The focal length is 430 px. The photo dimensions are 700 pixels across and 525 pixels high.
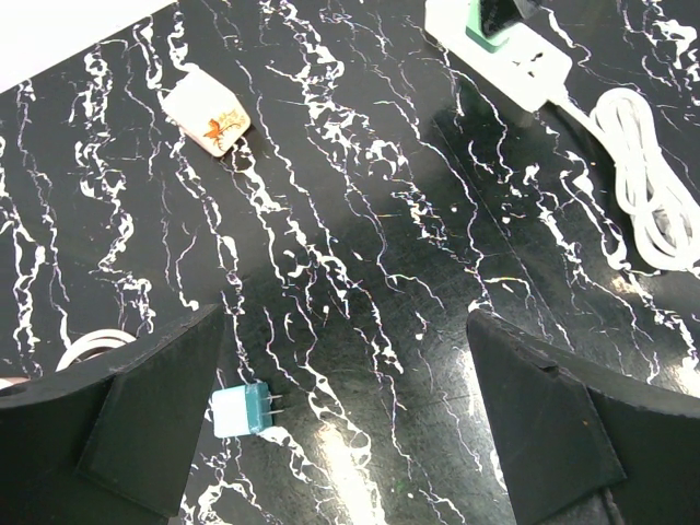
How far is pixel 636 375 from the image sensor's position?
1.151ft

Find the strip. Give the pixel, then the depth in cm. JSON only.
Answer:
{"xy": [531, 68], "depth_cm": 40.0}

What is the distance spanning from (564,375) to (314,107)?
1.410 feet

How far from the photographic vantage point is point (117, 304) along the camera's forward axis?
440 millimetres

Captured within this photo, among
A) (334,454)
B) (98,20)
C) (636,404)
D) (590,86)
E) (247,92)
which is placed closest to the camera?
(636,404)

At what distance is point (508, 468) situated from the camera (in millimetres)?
114

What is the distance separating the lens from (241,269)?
0.428 metres

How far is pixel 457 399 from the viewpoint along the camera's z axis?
36.8cm

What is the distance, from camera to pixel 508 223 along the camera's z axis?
39.8cm

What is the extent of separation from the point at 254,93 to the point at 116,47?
0.679 feet

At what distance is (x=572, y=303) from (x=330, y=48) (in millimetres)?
368

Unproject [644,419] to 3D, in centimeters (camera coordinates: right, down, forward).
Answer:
(4.4, 2.3, 6.3)

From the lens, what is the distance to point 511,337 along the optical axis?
0.377 feet

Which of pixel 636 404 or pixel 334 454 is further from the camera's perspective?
pixel 334 454

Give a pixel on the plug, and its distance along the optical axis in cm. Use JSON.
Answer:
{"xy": [496, 42], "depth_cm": 39.9}

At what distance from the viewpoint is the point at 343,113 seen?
454 mm

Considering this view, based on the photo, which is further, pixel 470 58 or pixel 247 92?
pixel 247 92

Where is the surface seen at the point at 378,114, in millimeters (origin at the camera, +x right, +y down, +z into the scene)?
(29, -160, 447)

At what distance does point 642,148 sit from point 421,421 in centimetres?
30.4
